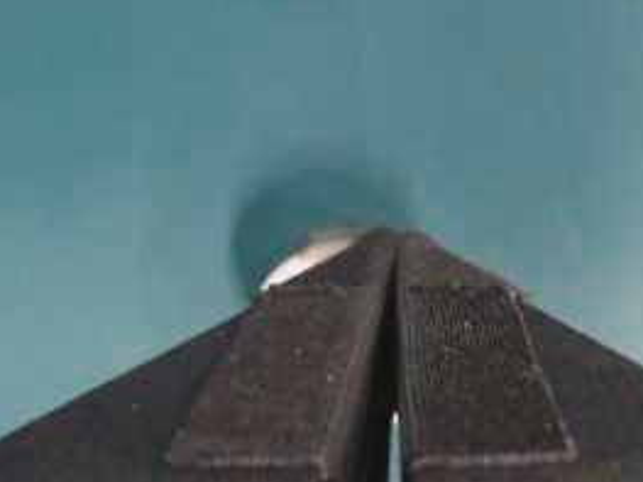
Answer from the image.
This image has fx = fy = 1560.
| the spot at pixel (x=57, y=370) camera distance | 201 mm |
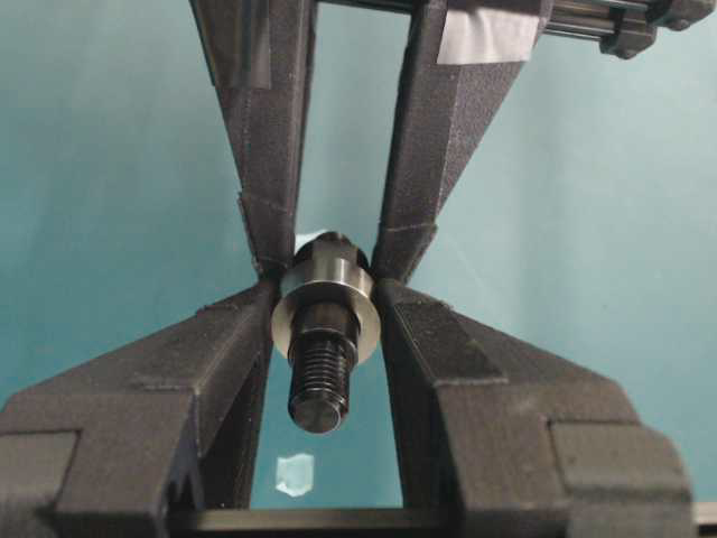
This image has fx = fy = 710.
| the spot at pixel (x=196, y=346) camera distance | 100 mm |
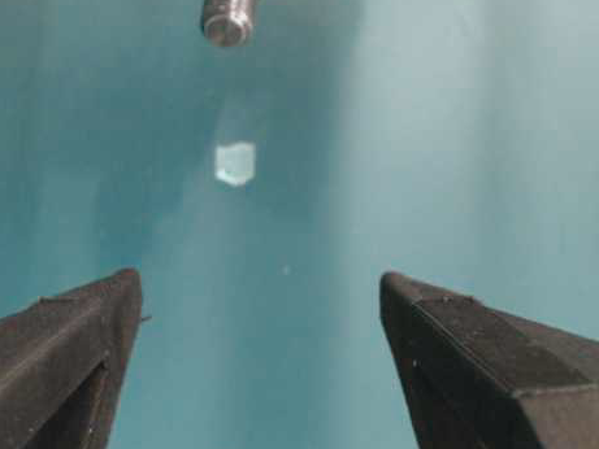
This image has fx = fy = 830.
| the spot at pixel (x=521, y=330) camera distance | 111 mm |
